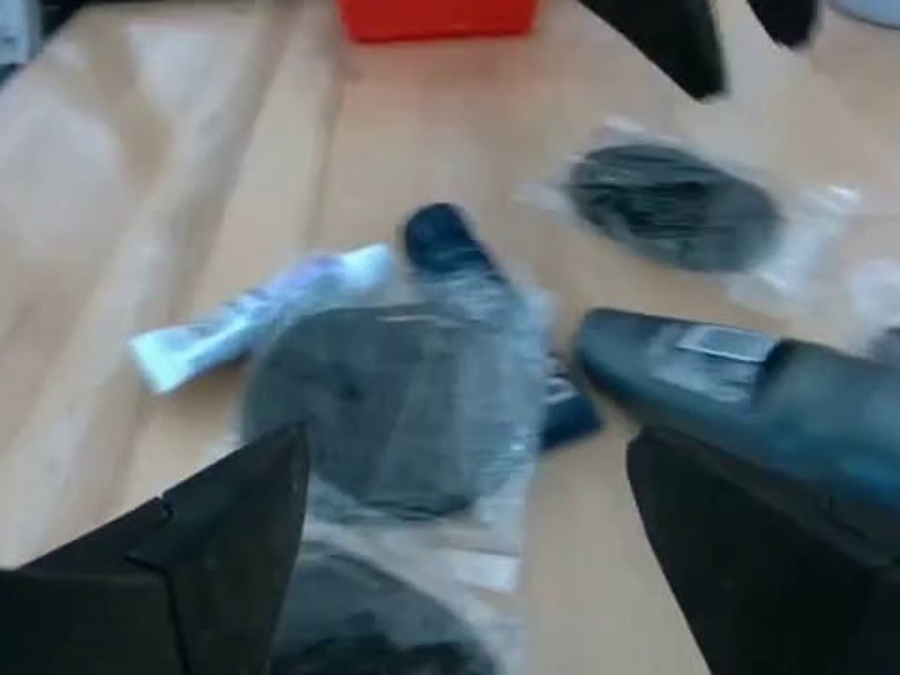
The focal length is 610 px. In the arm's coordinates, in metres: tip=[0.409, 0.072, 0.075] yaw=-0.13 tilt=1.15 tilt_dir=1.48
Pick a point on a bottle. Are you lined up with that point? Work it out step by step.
Bottle: pixel (799, 413)
Where the gripper would land if it went straight down: (468, 616)
Gap right in the picture ≈ 0.089 m
Gap up in the picture ≈ 0.037 m
Picture right, in the arm's axes = (cos(yaw), sin(yaw)) = (cos(-0.13), sin(-0.13)) = (0.992, -0.130)
Picture up, in the arm's axes = (-sin(yaw), cos(yaw)) = (0.130, 0.992)
Move = gap right · picture right + gap up · picture up = 0.089 · (0.992, -0.130) + 0.037 · (0.130, 0.992) = (0.093, 0.025) m
Goal = tip + move = (0.409, 0.072) + (0.093, 0.025) = (0.502, 0.097) m
Length of the move = √(0.093² + 0.025²) = 0.096 m
Lined up (within 0.02 m)? 0.096 ≥ 0.02, so no
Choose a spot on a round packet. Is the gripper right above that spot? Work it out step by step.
Round packet: pixel (389, 402)
Where the gripper would land if it went straight down: (468, 616)
Gap right in the picture ≈ -0.021 m
Gap up in the picture ≈ 0.062 m
Picture right, in the arm's axes = (cos(yaw), sin(yaw)) = (cos(-0.13), sin(-0.13)) = (0.992, -0.130)
Picture up, in the arm's axes = (-sin(yaw), cos(yaw)) = (0.130, 0.992)
Move = gap right · picture right + gap up · picture up = -0.021 · (0.992, -0.130) + 0.062 · (0.130, 0.992) = (-0.013, 0.064) m
Goal = tip + move = (0.409, 0.072) + (-0.013, 0.064) = (0.396, 0.136) m
Length of the move = √((-0.013)² + 0.064²) = 0.065 m
Lined up (within 0.02 m)? 0.065 ≥ 0.02, so no
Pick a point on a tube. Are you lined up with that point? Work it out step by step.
Tube: pixel (257, 319)
Where the gripper would land if it went straight down: (468, 616)
Gap right in the picture ≈ -0.069 m
Gap up in the picture ≈ 0.097 m
Picture right, in the arm's axes = (cos(yaw), sin(yaw)) = (cos(-0.13), sin(-0.13)) = (0.992, -0.130)
Picture up, in the arm's axes = (-sin(yaw), cos(yaw)) = (0.130, 0.992)
Move = gap right · picture right + gap up · picture up = -0.069 · (0.992, -0.130) + 0.097 · (0.130, 0.992) = (-0.056, 0.105) m
Goal = tip + move = (0.409, 0.072) + (-0.056, 0.105) = (0.353, 0.177) m
Length of the move = √((-0.056)² + 0.105²) = 0.119 m
Lined up (within 0.02 m)? 0.119 ≥ 0.02, so no
